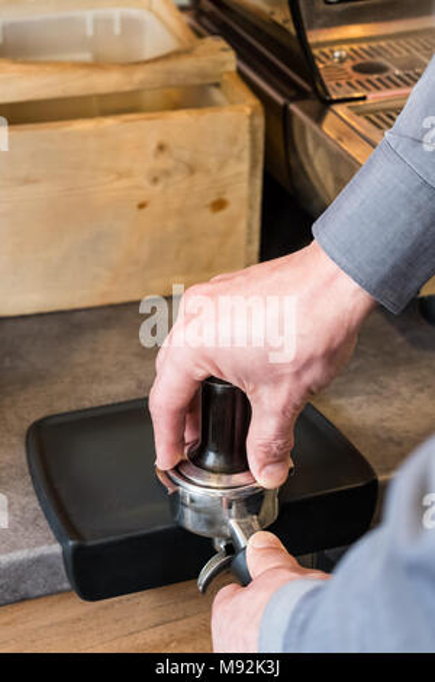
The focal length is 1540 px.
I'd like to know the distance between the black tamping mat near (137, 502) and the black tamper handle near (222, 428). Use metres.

0.083 metres

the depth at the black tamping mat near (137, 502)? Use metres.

0.960 metres

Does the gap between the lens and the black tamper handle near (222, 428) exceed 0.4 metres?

yes

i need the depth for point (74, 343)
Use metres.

1.166 metres

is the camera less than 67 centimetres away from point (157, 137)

no

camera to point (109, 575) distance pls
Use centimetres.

93.8 centimetres

